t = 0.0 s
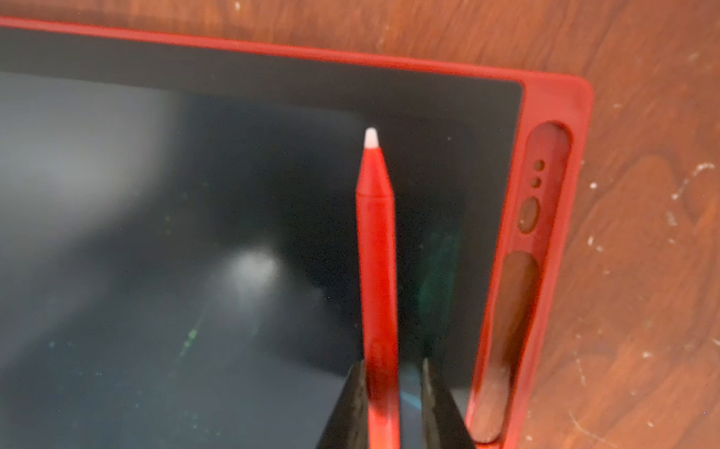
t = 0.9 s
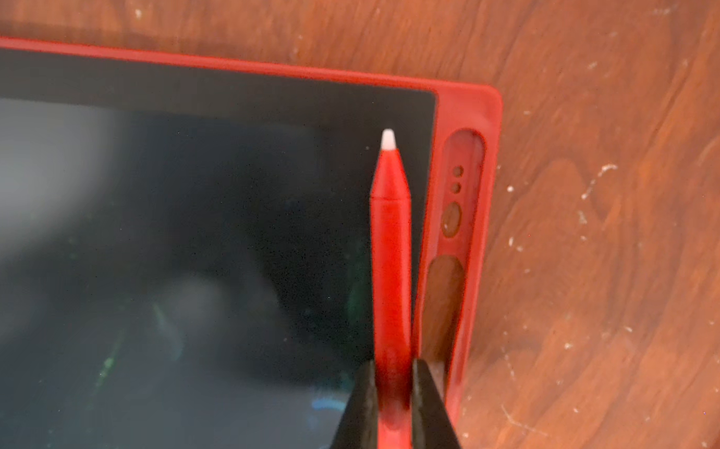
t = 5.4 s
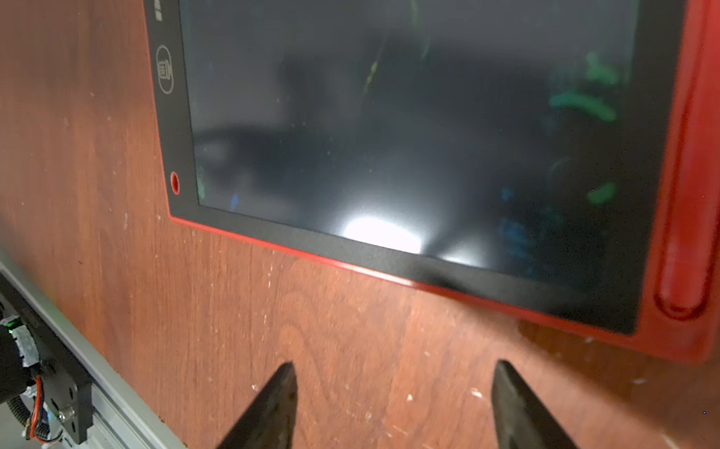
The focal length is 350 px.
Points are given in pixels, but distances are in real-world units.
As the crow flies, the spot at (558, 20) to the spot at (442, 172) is 47 millimetres.
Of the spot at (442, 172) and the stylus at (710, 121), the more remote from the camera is the spot at (442, 172).
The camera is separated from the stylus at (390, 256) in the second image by 79 millimetres.
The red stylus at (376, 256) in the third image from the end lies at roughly 80 millimetres from the camera.
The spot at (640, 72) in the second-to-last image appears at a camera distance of 70 millimetres.
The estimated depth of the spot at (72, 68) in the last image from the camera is 223 millimetres.
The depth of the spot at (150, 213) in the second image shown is 87 millimetres.
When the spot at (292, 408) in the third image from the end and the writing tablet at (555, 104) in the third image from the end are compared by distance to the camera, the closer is the writing tablet at (555, 104) in the third image from the end.
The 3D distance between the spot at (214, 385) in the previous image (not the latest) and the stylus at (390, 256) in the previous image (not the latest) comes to 62 millimetres.
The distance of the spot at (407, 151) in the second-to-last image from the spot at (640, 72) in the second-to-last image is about 56 millimetres.
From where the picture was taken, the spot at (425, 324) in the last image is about 122 millimetres away.
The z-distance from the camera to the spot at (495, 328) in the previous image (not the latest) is 96 millimetres.
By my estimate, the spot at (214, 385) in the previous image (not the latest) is 104 millimetres from the camera.
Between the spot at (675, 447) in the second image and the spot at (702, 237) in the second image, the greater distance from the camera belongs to the spot at (675, 447) in the second image.
